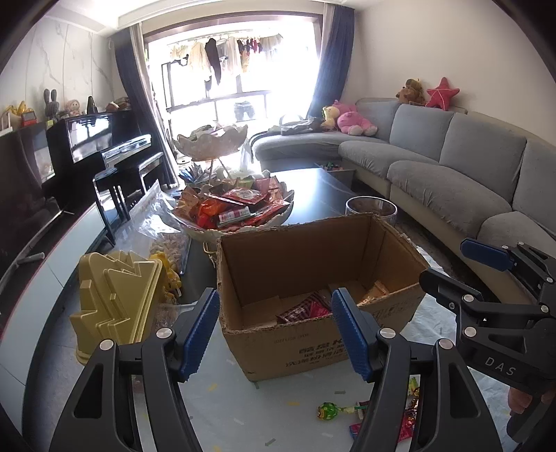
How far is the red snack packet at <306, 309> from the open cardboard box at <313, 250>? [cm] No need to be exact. About 9 centimetres, straight-line.
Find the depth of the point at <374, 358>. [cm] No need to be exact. The depth is 6 centimetres.
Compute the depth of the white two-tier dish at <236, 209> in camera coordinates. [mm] About 447 millimetres from the camera.
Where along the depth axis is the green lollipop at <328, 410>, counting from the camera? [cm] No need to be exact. 18 centimetres or so.
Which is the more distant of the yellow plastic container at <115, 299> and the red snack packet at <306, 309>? the red snack packet
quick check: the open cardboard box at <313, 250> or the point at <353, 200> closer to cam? The open cardboard box at <313, 250>, it seems.
